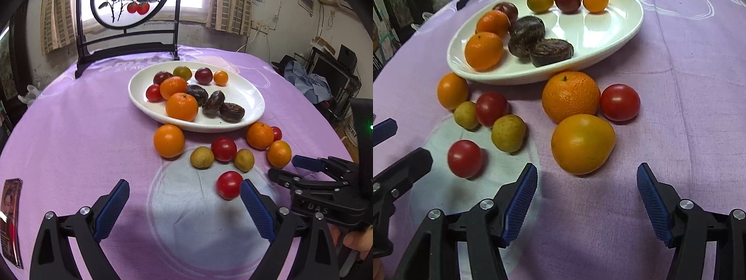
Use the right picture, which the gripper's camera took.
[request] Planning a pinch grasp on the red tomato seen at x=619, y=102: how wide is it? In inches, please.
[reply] About 1.2 inches.
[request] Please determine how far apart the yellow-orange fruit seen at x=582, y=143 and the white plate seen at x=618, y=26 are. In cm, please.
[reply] About 17.0 centimetres.
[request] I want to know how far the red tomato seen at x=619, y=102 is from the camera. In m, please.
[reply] About 0.135 metres.
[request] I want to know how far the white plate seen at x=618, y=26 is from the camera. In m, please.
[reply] About 0.216 metres.
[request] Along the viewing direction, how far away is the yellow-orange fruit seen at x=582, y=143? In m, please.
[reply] About 0.109 metres.
